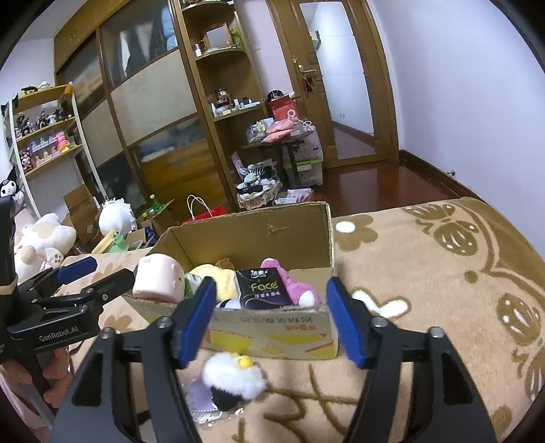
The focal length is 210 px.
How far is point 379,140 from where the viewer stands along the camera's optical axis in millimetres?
1665

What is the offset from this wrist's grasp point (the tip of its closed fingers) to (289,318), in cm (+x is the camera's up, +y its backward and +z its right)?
(-3.0, -1.1, 1.2)

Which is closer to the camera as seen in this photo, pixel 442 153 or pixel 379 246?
pixel 379 246

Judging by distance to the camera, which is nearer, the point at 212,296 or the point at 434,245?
the point at 212,296

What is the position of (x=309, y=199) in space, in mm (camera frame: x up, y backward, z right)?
(150, -1166, 213)

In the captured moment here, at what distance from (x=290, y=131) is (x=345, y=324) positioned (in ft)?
3.588

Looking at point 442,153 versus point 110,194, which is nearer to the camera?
point 442,153

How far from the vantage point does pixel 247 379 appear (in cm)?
15.9

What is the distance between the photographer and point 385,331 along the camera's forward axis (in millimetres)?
64

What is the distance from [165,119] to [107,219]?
0.719m

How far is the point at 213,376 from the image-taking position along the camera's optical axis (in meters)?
0.154

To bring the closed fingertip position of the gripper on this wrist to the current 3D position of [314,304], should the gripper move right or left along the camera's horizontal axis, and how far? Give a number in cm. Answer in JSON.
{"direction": "right", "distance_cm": 3.8}

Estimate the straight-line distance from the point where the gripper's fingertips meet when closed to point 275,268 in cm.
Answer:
9.4

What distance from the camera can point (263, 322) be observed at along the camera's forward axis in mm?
151

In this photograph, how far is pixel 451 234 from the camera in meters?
0.258

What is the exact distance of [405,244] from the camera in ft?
0.912

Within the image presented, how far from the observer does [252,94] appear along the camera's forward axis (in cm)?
123.5

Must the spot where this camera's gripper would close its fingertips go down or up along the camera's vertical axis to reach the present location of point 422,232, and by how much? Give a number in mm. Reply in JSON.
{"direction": "up", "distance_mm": 27}

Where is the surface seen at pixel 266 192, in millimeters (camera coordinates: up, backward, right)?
(203, -1251, -32)

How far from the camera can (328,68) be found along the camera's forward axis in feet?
4.564

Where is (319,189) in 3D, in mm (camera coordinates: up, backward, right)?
(284, -1575, 367)

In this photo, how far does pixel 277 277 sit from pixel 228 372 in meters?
0.109

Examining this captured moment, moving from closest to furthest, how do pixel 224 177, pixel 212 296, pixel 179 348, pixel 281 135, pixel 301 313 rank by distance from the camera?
pixel 179 348 → pixel 212 296 → pixel 301 313 → pixel 281 135 → pixel 224 177

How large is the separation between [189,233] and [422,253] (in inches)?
13.86

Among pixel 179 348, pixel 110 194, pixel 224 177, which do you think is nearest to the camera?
pixel 179 348

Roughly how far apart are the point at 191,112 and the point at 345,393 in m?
1.396

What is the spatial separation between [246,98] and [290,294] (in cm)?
142.5
